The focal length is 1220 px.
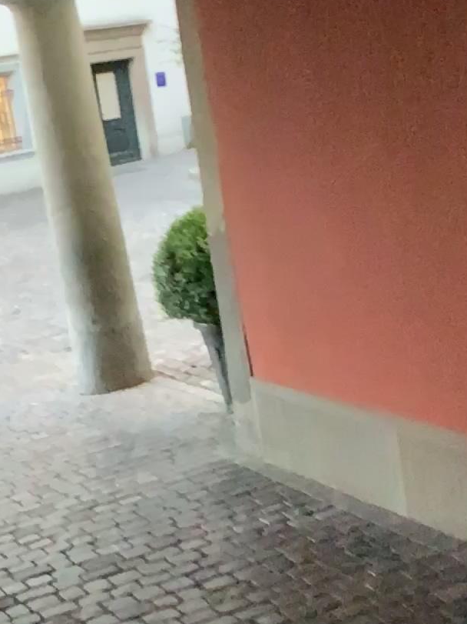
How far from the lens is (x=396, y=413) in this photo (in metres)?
3.98

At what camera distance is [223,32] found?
4.44 meters

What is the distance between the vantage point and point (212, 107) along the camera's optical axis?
465 cm

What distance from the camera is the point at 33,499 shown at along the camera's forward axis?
15.7 ft

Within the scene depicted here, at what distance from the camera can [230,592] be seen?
11.8 feet

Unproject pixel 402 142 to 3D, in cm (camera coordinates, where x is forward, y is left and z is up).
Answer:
(363, -48, 48)

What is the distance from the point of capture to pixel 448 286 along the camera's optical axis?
141 inches

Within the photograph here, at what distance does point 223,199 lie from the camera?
4.73 m

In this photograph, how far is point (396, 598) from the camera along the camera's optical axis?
11.1 ft

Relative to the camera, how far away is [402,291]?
3808 millimetres
